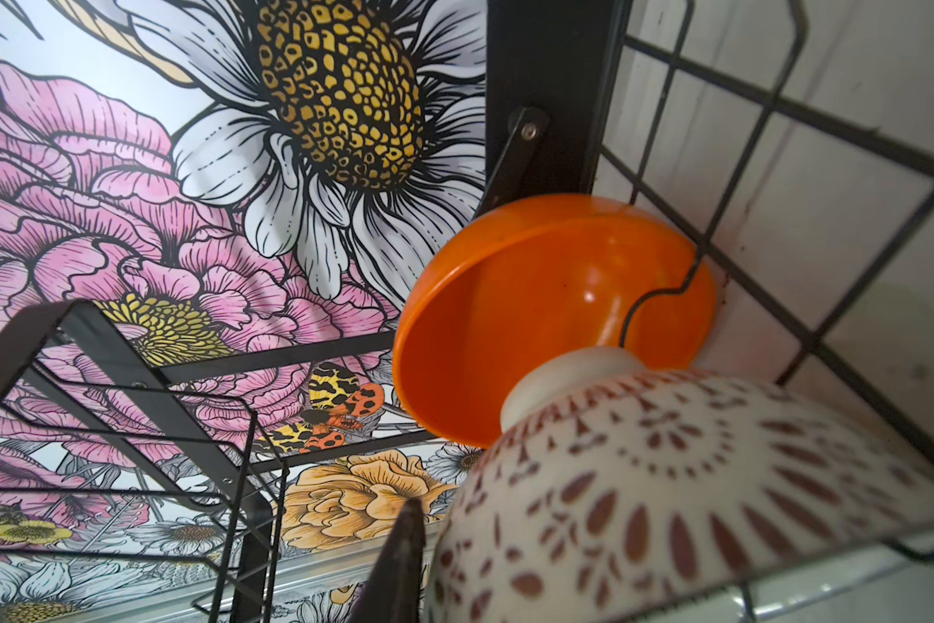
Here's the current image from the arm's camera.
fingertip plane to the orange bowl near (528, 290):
80 mm.
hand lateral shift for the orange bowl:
Right: 29 mm.
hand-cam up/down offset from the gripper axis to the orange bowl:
Up: 18 mm.
